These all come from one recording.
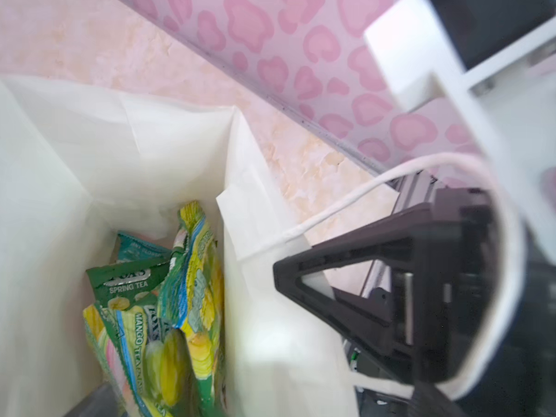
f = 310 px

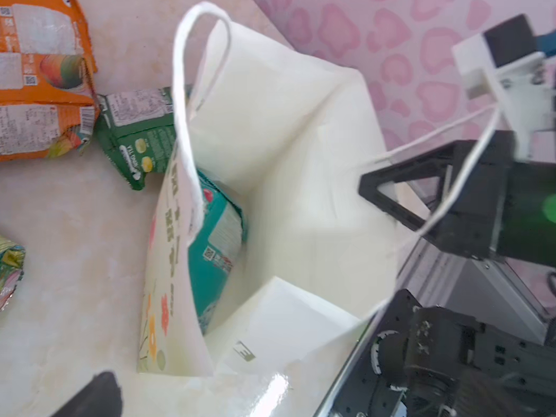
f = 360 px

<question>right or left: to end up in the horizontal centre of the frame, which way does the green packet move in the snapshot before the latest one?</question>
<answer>Right.</answer>
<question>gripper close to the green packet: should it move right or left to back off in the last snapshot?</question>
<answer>Right.</answer>
